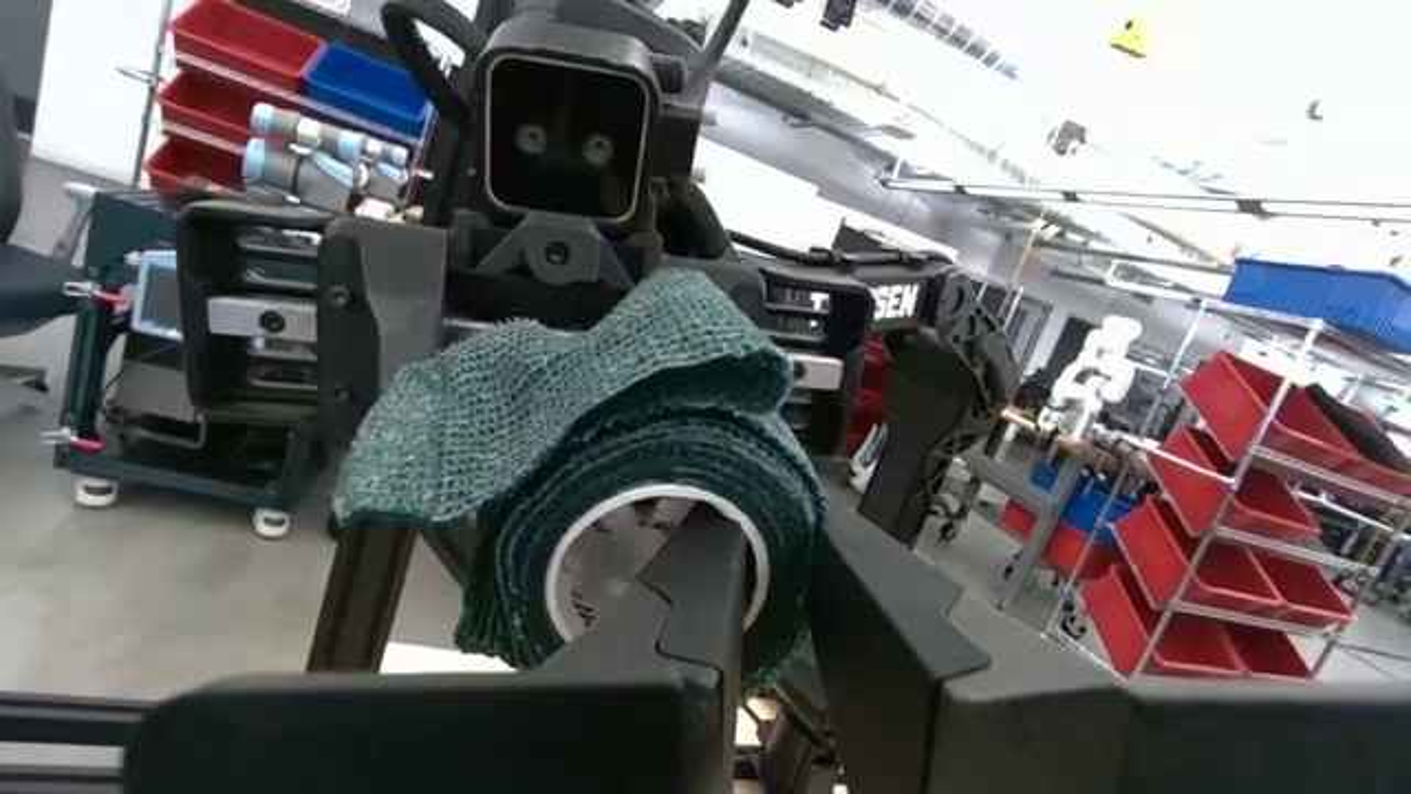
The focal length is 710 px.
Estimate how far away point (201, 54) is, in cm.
305.0
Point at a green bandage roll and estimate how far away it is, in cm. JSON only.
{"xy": [545, 437], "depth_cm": 9.2}
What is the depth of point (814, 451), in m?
0.22
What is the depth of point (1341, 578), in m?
2.98
